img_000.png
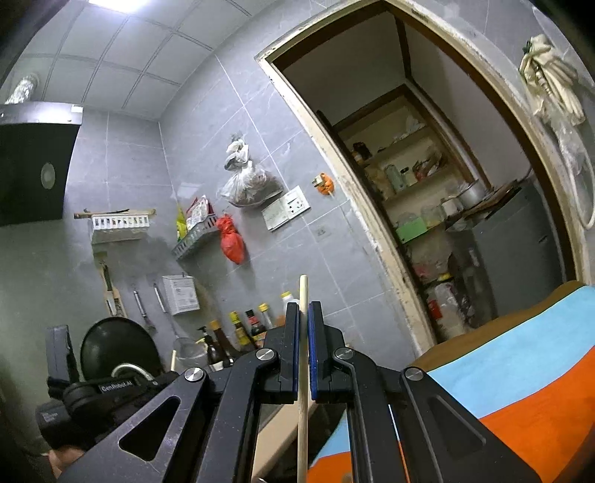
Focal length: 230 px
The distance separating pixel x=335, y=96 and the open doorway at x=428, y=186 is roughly 1.11 metres.
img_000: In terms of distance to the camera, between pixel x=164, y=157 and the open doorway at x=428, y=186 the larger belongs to the open doorway at x=428, y=186.
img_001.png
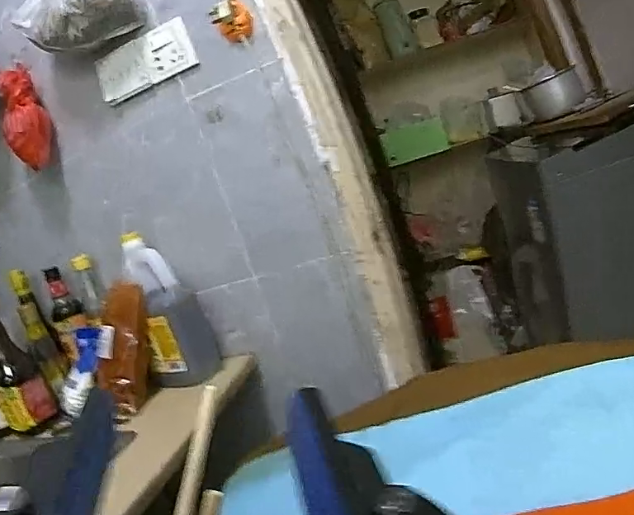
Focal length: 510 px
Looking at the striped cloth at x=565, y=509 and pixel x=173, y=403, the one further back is pixel x=173, y=403.
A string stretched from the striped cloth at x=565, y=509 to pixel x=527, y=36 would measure 1.98 metres.
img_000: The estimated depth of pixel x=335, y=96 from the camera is 1.61 metres.
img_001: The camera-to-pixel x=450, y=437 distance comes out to 0.40 metres.
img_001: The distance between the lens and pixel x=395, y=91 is 1.97 metres.
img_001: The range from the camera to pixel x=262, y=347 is 0.82 metres.
